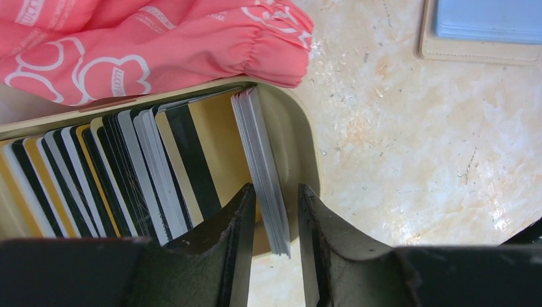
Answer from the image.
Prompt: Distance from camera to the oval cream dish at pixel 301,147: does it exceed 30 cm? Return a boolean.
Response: False

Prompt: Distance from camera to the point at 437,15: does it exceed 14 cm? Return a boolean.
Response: True

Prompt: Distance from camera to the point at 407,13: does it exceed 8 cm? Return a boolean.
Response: True

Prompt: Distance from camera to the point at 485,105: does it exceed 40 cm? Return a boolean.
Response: False

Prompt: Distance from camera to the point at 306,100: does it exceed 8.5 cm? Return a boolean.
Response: True

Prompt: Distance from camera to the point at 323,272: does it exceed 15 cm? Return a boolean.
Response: False

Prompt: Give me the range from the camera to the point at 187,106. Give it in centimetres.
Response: 15.0

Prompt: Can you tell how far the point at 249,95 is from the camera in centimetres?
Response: 14.9

